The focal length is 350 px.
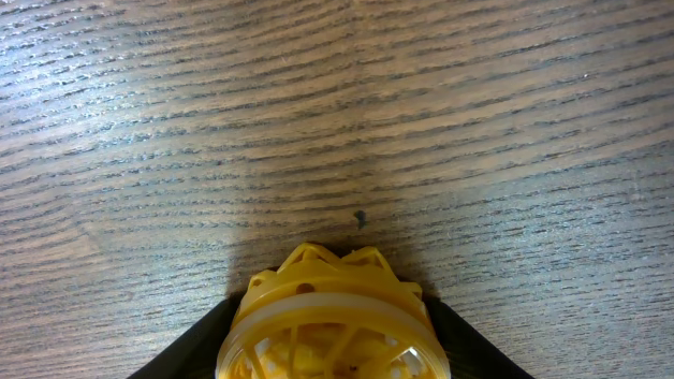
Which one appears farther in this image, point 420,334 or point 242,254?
point 242,254

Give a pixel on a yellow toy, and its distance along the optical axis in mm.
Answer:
(331, 323), 69 mm

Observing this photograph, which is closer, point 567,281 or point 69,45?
point 69,45

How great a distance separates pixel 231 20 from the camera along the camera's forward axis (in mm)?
70

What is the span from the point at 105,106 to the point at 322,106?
0.157ft

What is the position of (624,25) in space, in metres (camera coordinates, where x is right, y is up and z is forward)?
(0.058, 0.033, 0.069)

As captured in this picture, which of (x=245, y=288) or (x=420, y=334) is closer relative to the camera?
(x=420, y=334)

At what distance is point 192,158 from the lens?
0.08m

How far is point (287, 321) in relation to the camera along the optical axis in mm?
68

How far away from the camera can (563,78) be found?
0.07m

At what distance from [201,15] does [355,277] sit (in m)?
0.06

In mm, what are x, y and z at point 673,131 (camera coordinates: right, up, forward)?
(75, 13, 77)

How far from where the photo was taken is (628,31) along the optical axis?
0.07m

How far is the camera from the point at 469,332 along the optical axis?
2.89 inches

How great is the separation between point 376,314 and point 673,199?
0.256 ft

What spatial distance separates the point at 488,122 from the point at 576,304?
5.9 cm

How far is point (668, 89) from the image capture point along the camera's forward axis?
0.242 feet

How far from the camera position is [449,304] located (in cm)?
9.5
